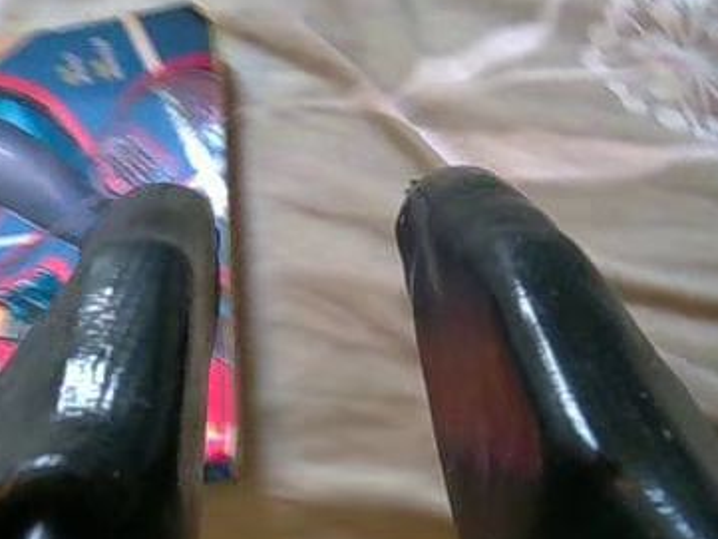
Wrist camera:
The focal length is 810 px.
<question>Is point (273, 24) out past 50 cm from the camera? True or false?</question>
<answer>false</answer>
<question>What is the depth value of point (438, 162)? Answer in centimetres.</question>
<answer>24 cm</answer>
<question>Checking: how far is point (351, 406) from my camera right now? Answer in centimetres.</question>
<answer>20 cm</answer>
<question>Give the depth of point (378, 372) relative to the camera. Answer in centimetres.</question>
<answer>21 cm</answer>
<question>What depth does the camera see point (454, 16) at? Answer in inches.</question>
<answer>10 in</answer>
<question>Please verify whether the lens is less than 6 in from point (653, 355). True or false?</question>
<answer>true</answer>
